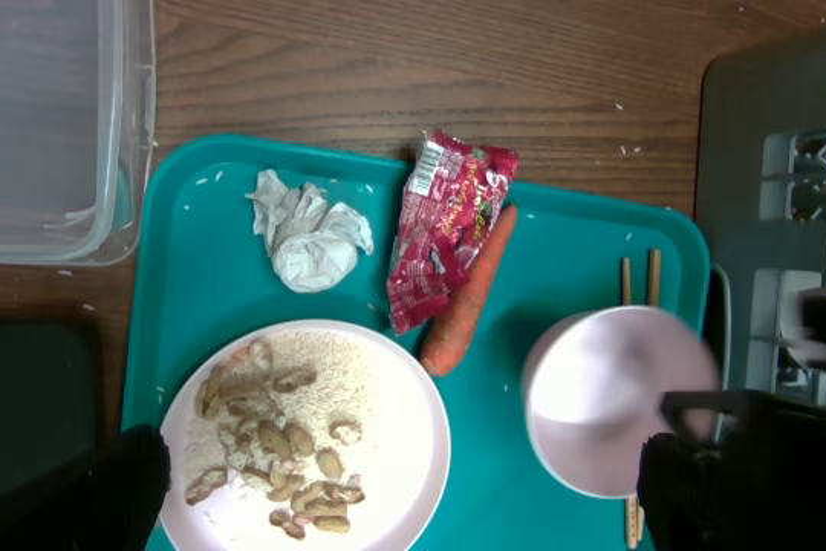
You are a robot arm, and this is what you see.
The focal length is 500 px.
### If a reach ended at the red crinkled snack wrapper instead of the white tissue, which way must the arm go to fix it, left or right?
left

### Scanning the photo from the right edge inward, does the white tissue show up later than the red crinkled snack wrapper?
yes

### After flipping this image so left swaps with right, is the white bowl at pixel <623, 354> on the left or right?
left

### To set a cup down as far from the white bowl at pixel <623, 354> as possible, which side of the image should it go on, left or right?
left

